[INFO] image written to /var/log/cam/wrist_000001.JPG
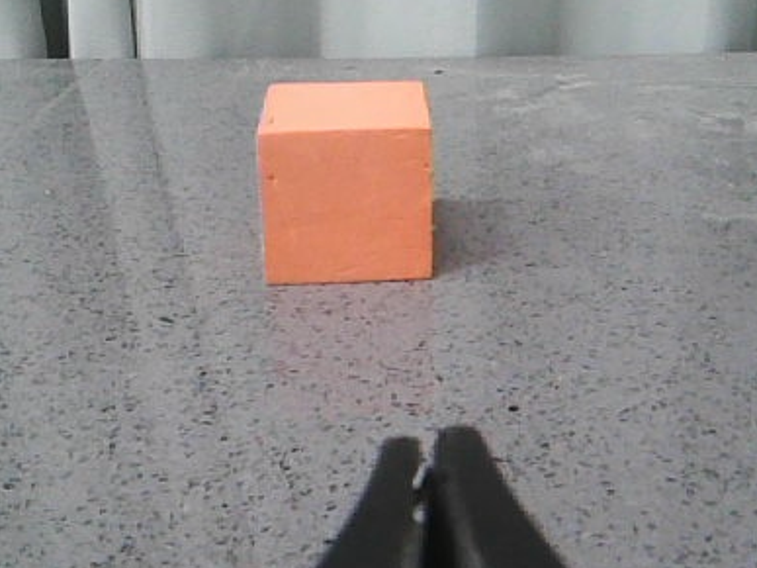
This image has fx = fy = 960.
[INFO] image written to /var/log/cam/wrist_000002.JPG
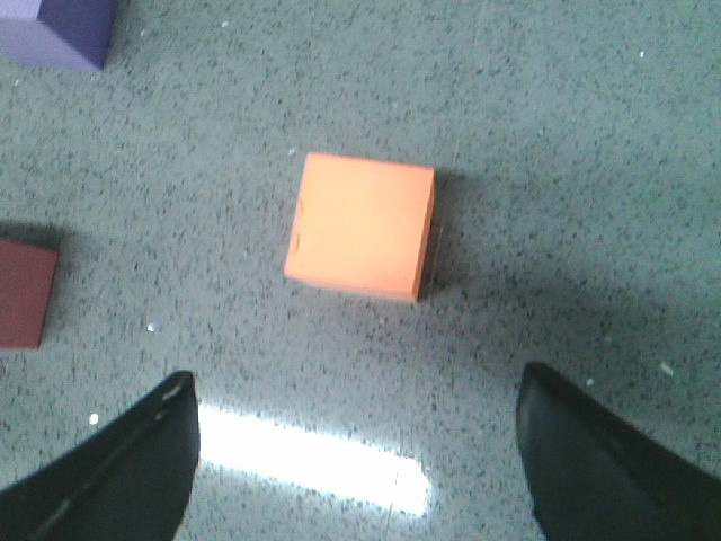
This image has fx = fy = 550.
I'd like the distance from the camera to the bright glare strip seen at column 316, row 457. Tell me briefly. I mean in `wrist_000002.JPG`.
That's 29.8 cm.
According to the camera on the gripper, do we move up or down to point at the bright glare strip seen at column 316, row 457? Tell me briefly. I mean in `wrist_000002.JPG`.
Down, in the camera frame.
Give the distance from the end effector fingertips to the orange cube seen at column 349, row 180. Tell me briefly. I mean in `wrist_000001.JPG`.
My estimate: 22.9 cm.
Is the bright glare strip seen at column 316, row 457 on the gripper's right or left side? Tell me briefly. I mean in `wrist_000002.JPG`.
For the bright glare strip seen at column 316, row 457, it's left.
